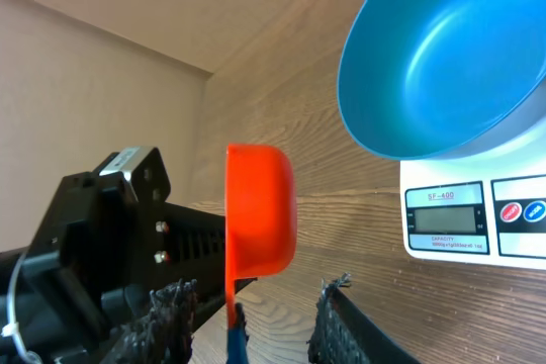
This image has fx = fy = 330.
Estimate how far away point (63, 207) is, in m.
0.13
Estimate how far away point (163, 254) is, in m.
0.14
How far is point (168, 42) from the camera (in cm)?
79.4
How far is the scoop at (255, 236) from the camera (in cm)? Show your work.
Physical size ≈ 2.7 cm
Edge pixels: (225, 236), (295, 236)
Apparent size = 295 − 225 = 70 px
Distance = focal length × physical size / apparent size = 330 × 2.7 / 70 = 12.7 cm
